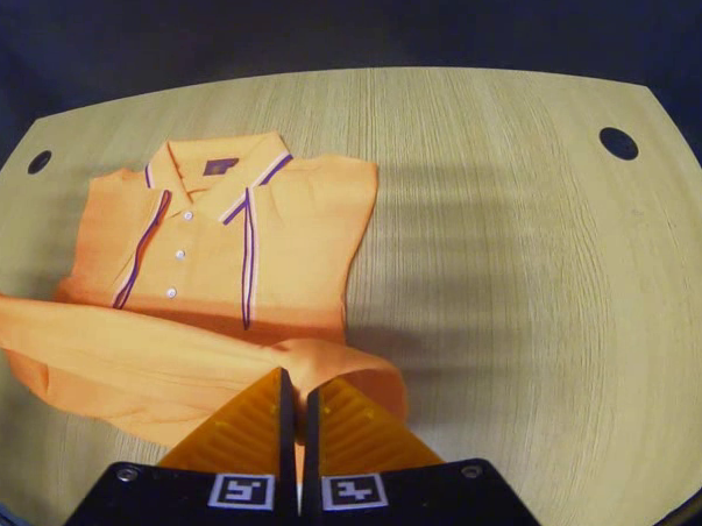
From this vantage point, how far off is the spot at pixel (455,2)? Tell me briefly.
Depth: 12.0 inches.
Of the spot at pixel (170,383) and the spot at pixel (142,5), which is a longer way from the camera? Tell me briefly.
The spot at pixel (142,5), I'd say.
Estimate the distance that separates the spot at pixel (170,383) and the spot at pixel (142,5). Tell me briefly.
approx 18.2 inches
